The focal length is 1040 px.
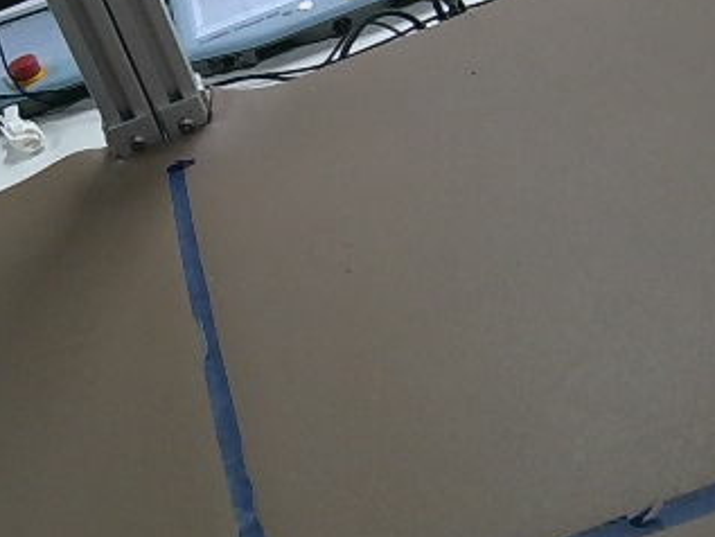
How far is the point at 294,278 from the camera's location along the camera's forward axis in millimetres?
513

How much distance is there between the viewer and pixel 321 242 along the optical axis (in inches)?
20.85

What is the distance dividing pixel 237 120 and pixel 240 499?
30.6 centimetres

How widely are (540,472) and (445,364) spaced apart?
7.1cm

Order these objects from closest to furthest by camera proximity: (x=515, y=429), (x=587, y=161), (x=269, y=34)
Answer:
(x=515, y=429)
(x=587, y=161)
(x=269, y=34)

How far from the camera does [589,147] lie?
20.90 inches

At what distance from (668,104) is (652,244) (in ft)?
0.359

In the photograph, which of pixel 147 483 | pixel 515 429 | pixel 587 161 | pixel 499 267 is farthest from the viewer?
pixel 587 161

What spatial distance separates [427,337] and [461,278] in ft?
0.128

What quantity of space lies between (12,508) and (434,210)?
24.3 centimetres

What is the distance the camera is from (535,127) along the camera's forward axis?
0.556 metres

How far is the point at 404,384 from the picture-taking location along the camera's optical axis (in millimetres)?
437

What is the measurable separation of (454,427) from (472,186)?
160mm

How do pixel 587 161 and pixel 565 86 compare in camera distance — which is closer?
pixel 587 161

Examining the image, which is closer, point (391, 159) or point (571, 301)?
point (571, 301)

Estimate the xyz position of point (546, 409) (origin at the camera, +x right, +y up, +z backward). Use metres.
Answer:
(0.072, -0.054, -0.407)

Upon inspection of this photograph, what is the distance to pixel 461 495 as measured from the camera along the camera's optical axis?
0.386 meters

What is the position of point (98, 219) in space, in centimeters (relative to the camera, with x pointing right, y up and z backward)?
(-15.4, 2.9, -60.9)

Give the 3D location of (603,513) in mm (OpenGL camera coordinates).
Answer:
(83, -83, -365)

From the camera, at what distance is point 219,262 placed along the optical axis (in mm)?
540

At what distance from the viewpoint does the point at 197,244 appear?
1.832ft

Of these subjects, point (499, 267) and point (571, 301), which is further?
point (499, 267)

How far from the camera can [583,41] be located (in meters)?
0.611
